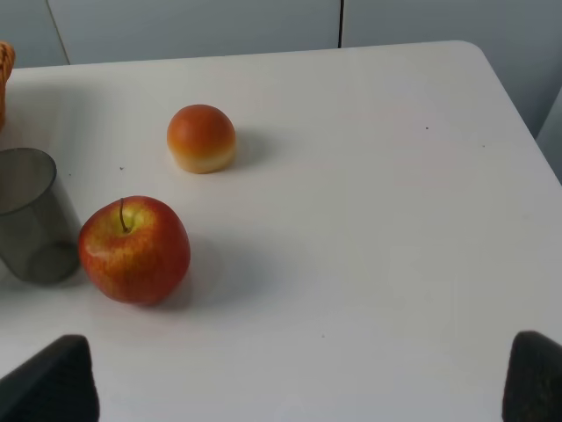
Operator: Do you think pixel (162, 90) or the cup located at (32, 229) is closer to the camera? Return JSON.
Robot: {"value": "cup located at (32, 229)"}
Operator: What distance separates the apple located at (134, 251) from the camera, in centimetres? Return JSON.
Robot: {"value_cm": 37.5}
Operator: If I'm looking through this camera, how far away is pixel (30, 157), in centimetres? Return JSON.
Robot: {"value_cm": 40.9}
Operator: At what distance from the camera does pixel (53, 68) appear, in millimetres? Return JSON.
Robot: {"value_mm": 644}
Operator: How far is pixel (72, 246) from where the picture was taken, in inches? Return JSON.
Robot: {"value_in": 16.9}
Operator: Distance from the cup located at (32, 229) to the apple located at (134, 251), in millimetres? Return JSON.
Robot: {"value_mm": 78}
